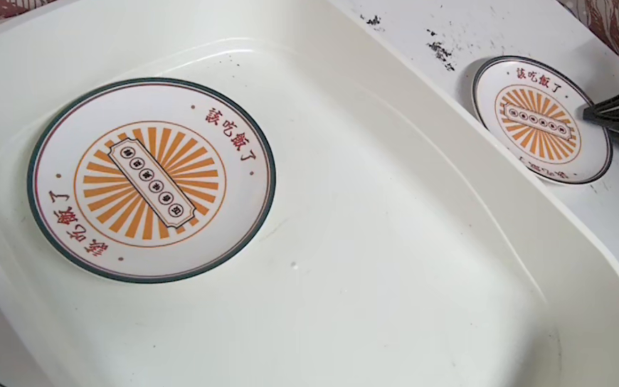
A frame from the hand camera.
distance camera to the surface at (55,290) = 0.345 m
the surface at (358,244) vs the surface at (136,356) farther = the surface at (358,244)
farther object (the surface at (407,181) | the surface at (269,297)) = the surface at (407,181)
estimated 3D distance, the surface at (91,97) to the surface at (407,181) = 0.280 m
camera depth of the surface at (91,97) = 0.409 m
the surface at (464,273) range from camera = 0.419 m
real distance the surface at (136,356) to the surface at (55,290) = 0.071 m
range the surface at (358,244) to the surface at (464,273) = 0.100 m
